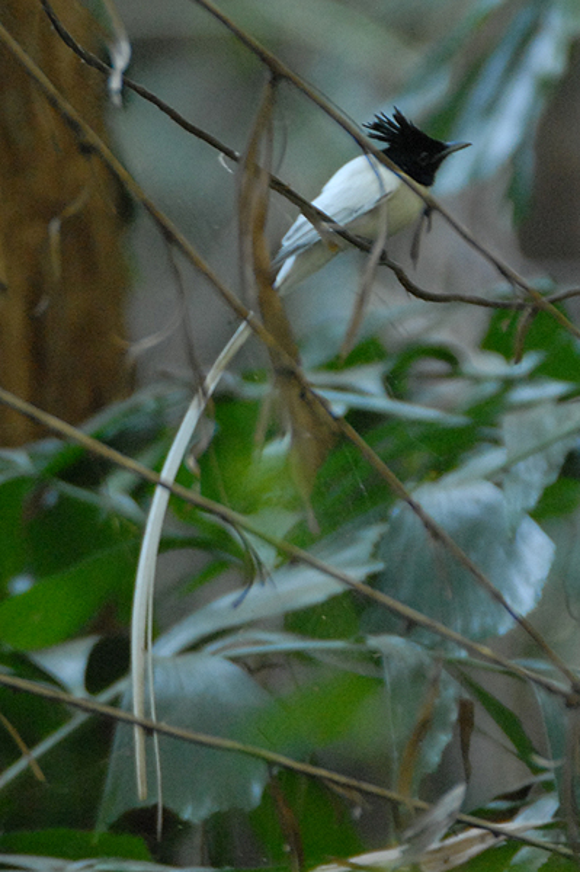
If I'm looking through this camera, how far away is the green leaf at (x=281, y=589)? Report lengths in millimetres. 765 mm
